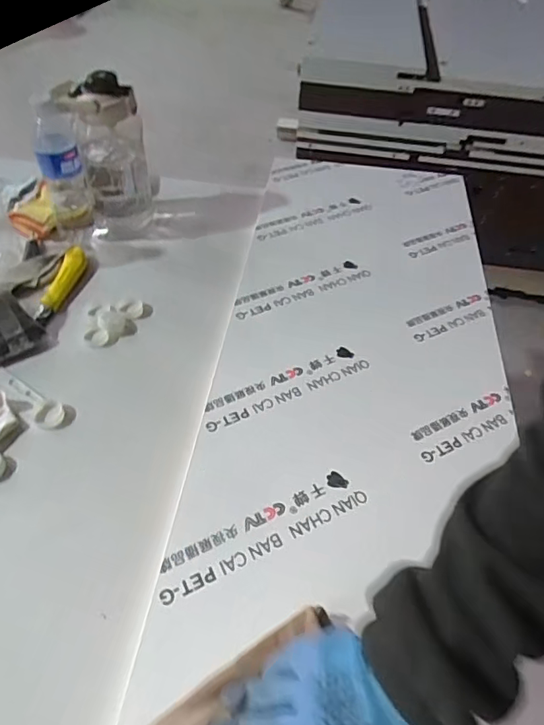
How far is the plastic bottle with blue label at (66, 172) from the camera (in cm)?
81.3
